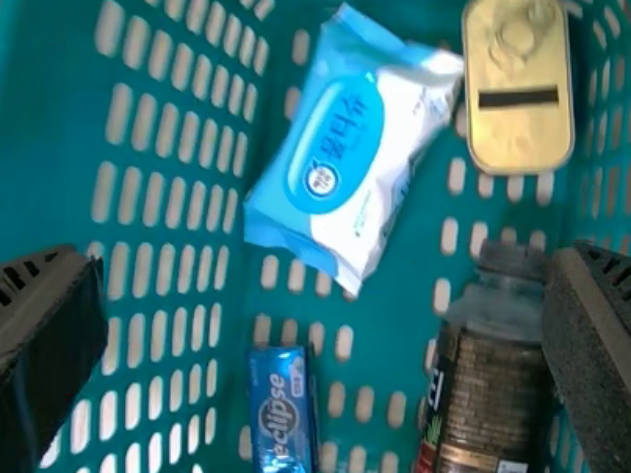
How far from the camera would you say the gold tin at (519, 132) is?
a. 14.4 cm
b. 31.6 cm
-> b
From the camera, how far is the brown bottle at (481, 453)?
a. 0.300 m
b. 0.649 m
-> a
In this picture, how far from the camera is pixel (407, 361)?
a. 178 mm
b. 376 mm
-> b
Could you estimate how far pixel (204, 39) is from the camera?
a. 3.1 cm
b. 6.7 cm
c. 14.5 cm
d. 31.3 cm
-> d
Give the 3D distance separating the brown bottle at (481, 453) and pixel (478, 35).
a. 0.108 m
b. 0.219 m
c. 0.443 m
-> b
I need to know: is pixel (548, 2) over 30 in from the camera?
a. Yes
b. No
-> b
